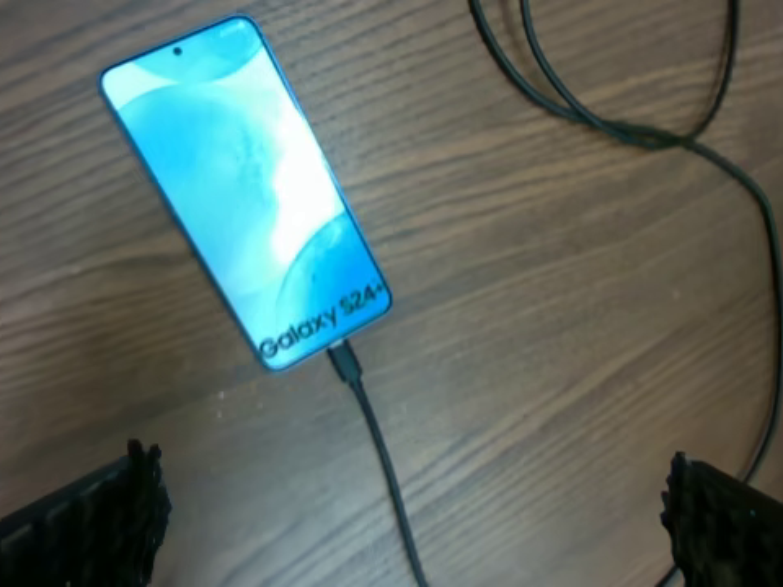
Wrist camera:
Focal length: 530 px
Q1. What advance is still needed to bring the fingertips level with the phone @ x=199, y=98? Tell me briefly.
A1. About 18.2 centimeters.

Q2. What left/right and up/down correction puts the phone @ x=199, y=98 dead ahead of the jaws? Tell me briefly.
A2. I'd say 10.0 centimeters left and 4.7 centimeters up.

